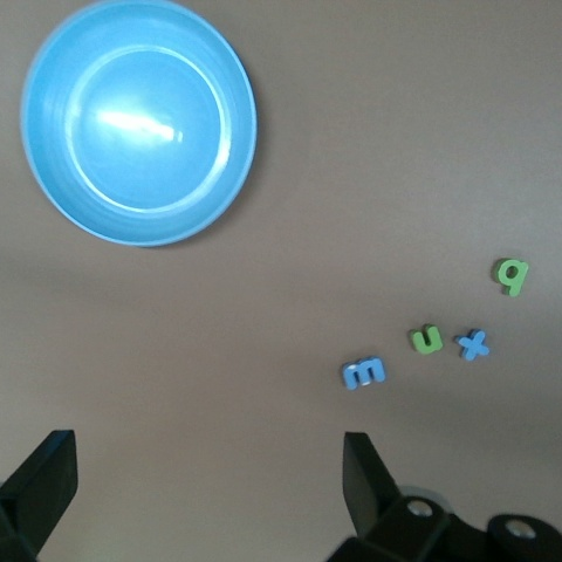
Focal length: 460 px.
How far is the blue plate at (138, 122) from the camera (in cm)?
39.1
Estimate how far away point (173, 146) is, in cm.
39.8
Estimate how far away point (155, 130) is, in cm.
39.6
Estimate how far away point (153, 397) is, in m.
0.453
